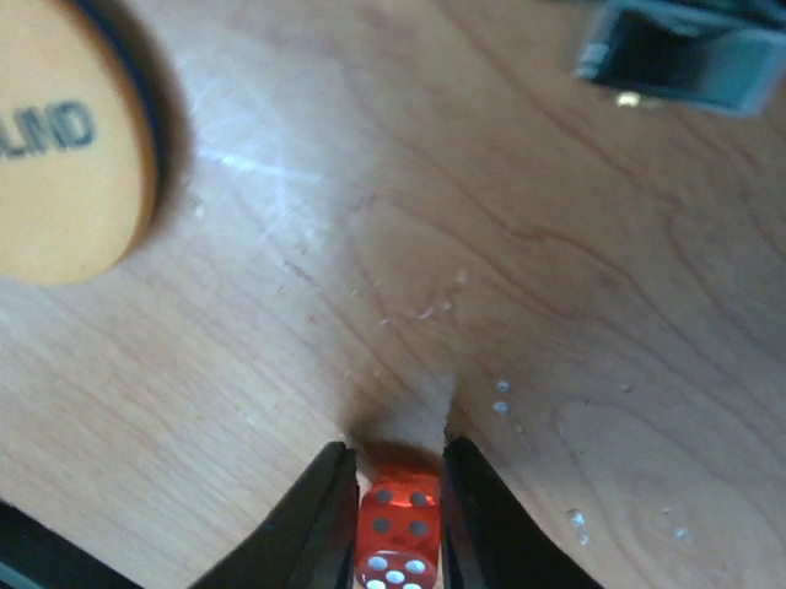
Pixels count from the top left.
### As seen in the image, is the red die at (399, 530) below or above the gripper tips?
below

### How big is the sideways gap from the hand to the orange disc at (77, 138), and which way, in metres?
left by 0.046

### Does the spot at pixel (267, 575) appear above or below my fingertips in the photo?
below

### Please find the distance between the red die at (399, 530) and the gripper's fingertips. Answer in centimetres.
1.3

